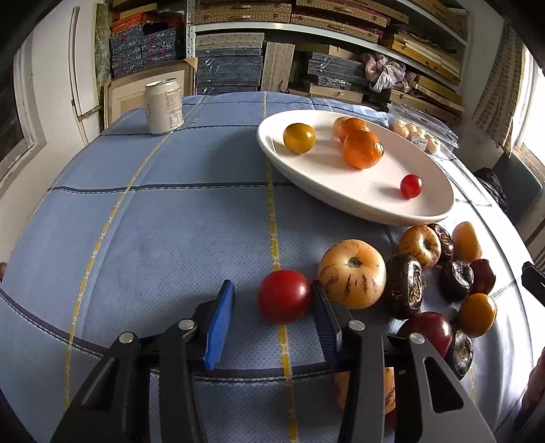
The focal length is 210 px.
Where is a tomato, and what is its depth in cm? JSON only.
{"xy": [284, 295], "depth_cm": 10.4}
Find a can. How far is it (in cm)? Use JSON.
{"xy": [161, 96], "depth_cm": 23.2}
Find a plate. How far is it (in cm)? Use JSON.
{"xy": [370, 194], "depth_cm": 20.1}
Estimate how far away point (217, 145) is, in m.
0.255
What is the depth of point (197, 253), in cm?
14.7
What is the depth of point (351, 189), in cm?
20.3
